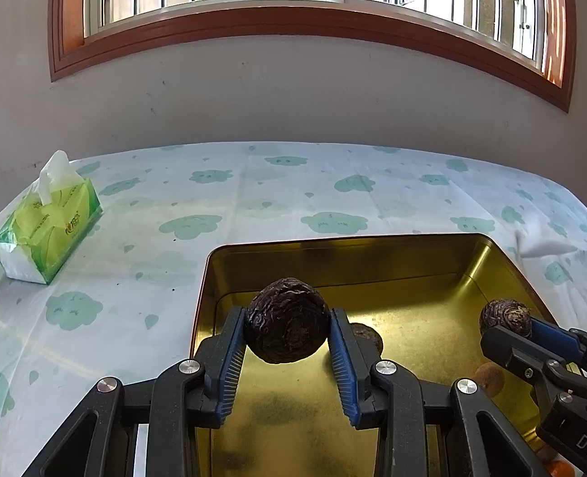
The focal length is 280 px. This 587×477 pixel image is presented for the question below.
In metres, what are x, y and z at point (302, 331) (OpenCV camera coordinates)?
(0.004, 0.038, 0.109)

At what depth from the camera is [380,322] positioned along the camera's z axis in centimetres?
19.6

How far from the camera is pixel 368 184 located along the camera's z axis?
0.382 meters

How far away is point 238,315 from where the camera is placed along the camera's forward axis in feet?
0.359

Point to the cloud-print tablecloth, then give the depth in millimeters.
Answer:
(267, 202), 332 millimeters

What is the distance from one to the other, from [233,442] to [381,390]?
10.5cm

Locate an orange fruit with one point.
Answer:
(561, 474)

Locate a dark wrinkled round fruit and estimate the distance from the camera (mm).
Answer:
(287, 320), 106 mm

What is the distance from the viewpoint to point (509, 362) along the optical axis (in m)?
0.101

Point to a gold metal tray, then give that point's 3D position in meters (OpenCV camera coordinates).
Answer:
(421,252), at (0.107, 0.011, 0.215)

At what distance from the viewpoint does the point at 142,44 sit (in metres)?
0.451

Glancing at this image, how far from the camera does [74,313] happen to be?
18.1 centimetres

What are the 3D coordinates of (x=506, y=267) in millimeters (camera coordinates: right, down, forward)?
(178, 24, 182)

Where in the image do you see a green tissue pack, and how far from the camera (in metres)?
(47, 234), 0.199 metres

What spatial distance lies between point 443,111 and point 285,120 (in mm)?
385

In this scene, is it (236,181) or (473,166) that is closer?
(236,181)

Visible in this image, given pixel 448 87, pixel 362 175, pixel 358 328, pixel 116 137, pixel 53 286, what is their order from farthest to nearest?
pixel 116 137, pixel 448 87, pixel 362 175, pixel 53 286, pixel 358 328

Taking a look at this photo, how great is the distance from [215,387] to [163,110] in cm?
66.2

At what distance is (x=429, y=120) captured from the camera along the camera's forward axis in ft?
1.871

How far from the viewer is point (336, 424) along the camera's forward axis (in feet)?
0.446

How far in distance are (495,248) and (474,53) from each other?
22.87 inches

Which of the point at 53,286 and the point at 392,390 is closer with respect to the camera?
the point at 392,390
